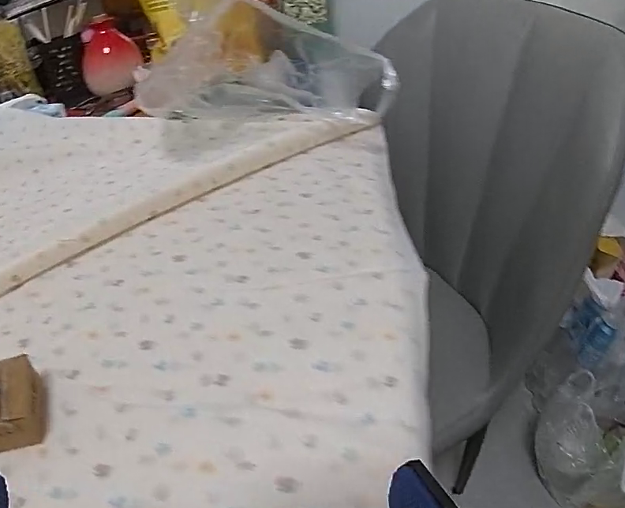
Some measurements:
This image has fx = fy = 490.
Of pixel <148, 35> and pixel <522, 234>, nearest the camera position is pixel <522, 234>.
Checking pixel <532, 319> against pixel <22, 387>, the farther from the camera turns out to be pixel <532, 319>.
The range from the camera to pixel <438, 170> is 76.0 cm.
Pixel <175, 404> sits 23.6 cm from the camera.
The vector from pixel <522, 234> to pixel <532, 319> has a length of 12.1 cm.
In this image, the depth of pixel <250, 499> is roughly 19.2 cm.
